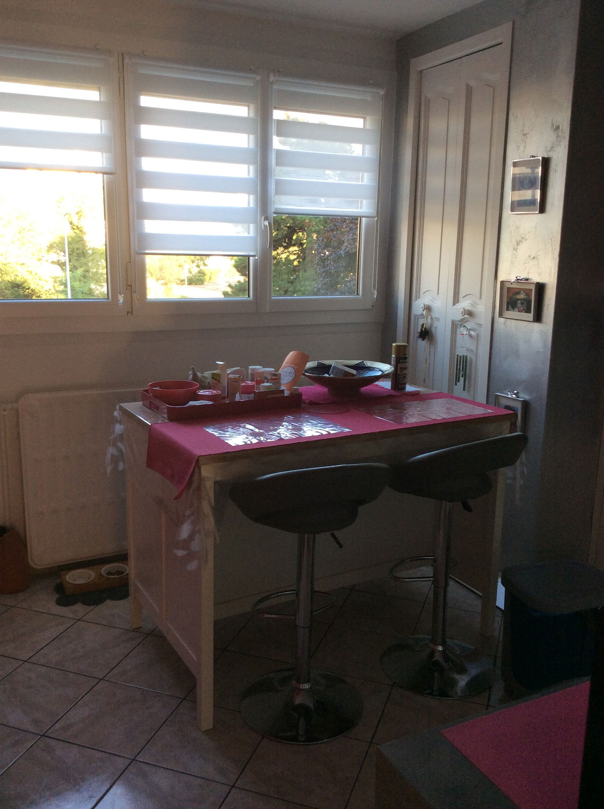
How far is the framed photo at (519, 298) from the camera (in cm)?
297.4
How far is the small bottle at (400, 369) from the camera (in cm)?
324.7
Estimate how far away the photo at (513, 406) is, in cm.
308.2
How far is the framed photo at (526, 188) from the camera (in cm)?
287.6
